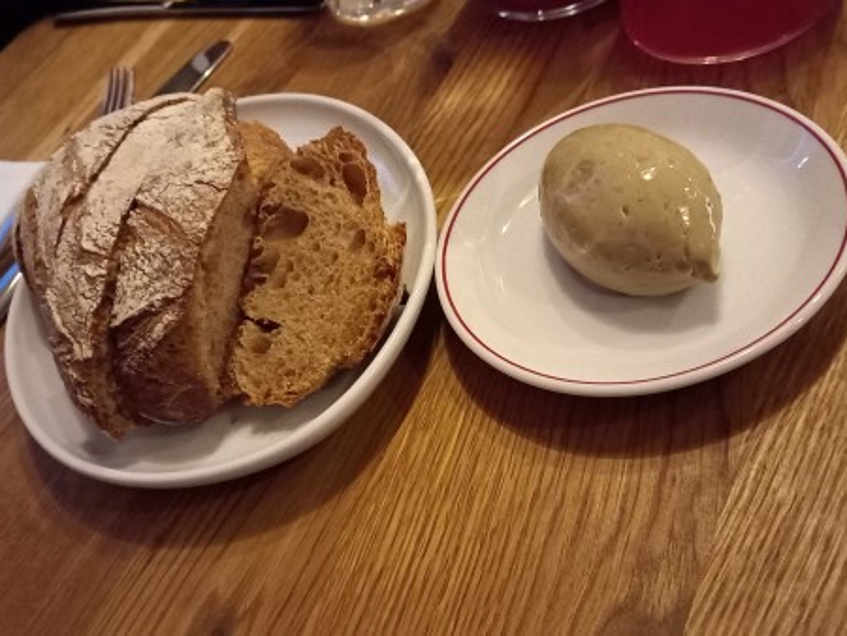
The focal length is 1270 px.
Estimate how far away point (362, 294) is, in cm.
51.6
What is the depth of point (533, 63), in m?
0.643
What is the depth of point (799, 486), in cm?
43.6
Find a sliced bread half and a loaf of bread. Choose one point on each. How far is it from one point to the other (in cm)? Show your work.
Sliced bread half: at (315, 271), depth ~ 52.6 cm
Loaf of bread: at (204, 260), depth ~ 49.9 cm
Difference in the image plane ~ 4.1 cm
Depth difference = 52.6 - 49.9 = 2.7 cm
Distance = sqrt(difference in the image plane**2 + depth difference**2) = sqrt(4.1**2 + 2.7**2) = 4.9 cm
